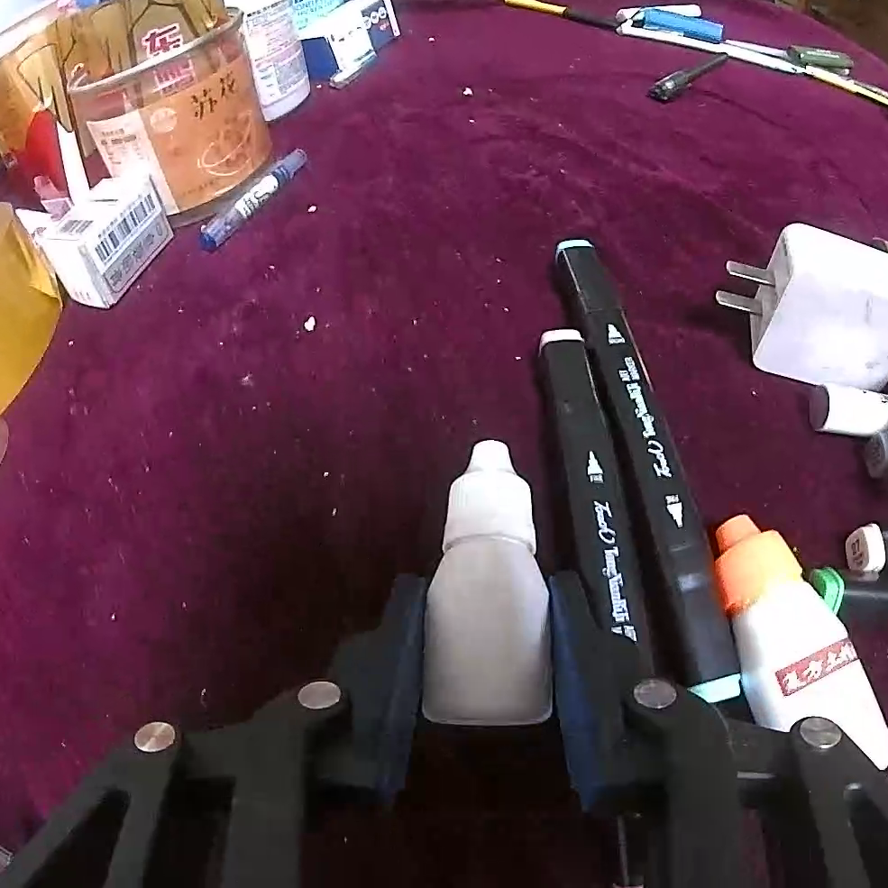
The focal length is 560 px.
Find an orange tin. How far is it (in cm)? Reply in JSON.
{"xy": [179, 114], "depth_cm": 17.0}
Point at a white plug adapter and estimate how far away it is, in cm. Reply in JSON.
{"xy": [837, 322], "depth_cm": 13.5}
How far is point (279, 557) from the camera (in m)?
0.134
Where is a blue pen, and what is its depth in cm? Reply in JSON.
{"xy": [256, 200], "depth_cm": 20.9}
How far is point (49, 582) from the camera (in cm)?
12.7
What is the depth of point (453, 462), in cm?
14.7
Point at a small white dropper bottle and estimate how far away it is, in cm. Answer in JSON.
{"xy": [486, 574], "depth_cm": 10.7}
